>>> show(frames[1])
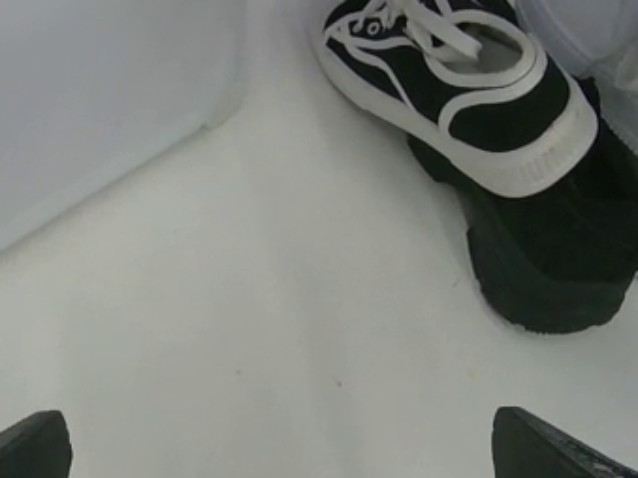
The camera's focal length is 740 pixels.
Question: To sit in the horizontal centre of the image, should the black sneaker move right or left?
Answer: left

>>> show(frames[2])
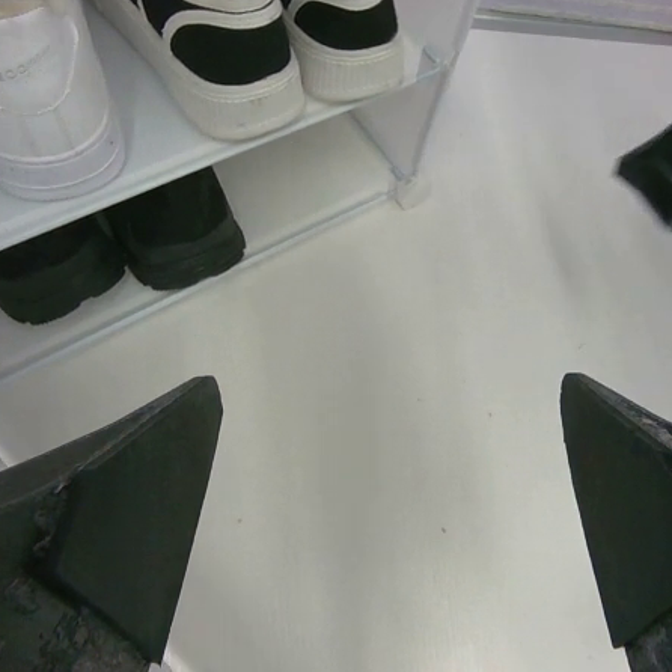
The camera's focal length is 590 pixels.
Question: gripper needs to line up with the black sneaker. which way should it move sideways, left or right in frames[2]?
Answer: left

